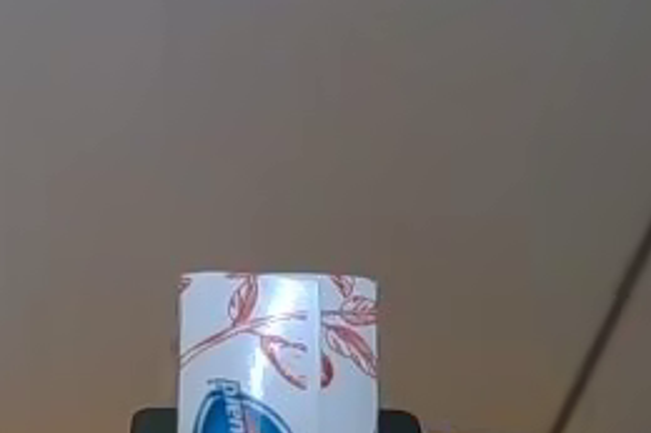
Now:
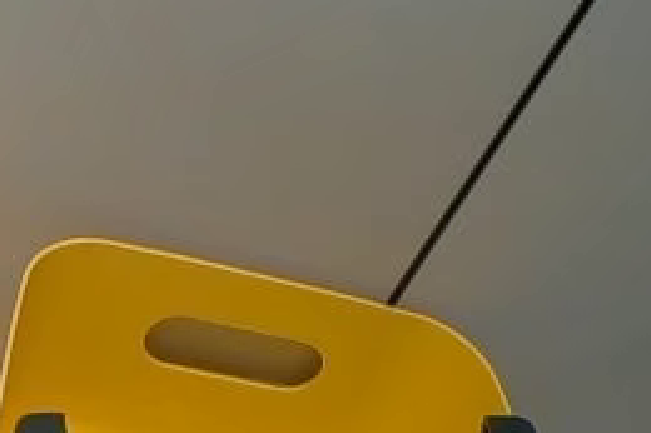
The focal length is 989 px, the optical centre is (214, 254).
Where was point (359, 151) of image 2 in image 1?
[485, 323]
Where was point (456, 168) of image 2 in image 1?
[581, 326]
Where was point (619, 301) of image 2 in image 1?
out of view
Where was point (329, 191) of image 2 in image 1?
[463, 361]
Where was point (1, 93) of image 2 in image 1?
[158, 317]
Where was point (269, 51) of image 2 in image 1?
[387, 251]
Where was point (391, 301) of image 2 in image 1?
out of view
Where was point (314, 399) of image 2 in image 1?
out of view
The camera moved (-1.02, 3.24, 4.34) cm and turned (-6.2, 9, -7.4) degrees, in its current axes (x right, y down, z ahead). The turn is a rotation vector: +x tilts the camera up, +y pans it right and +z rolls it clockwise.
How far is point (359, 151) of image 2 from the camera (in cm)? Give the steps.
Match in image 1: (485, 323)
Lens distortion: small
Corrected for the turn = (485, 323) rotated by (6.2, -9, 7.4) degrees = (319, 239)
Shift in y = 239 − 151 = 88 px
Pixels from centre = 239 − 254 = -15 px
Depth = (focal length × move down − pixels from centre × move ahead) ÷ shift = (989 × 3.24 − (-15) × 4.34) ÷ 88 = (3204.36 − (-65.1)) ÷ 88 = 3269.46 ÷ 88 = 37.2 cm
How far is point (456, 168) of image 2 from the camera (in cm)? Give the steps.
Match in image 1: (581, 326)
Lens distortion: small
Corrected for the turn = (581, 326) rotated by (6.2, -9, 7.4) degrees = (407, 253)
Shift in y = 253 − 168 = 85 px
Pixels from centre = 253 − 254 = -1 px
Depth = (focal length × move down − pixels from centre × move ahead) ÷ shift = (989 × 3.24 − (-1) × 4.34) ÷ 85 = (3204.36 − (-4.34)) ÷ 85 = 3208.7 ÷ 85 = 37.7 cm
